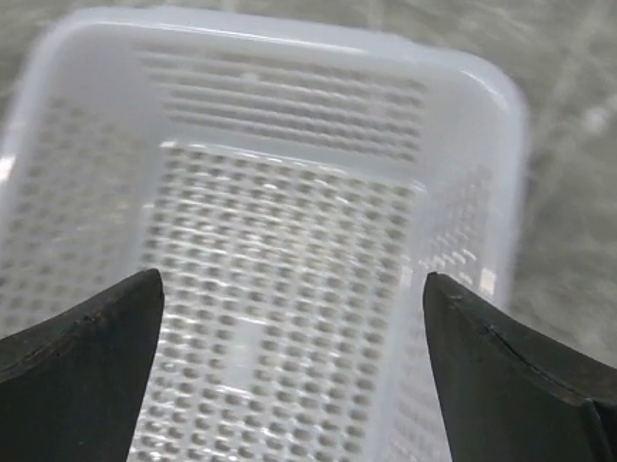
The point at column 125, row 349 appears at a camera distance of 123 millimeters.
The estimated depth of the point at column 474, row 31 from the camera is 378 millimeters.
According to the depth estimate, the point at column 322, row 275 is 361 millimeters from the camera.
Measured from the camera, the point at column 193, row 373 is 367 millimeters away.
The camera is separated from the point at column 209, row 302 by 375 millimeters.
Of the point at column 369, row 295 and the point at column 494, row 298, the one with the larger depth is the point at column 369, row 295.
